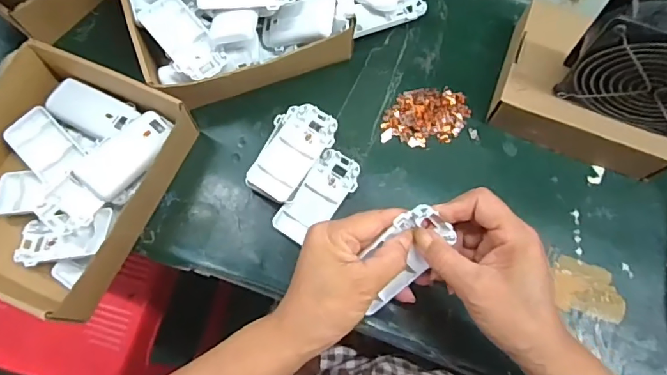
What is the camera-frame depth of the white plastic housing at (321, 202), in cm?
47.7
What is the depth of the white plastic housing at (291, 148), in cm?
46.7
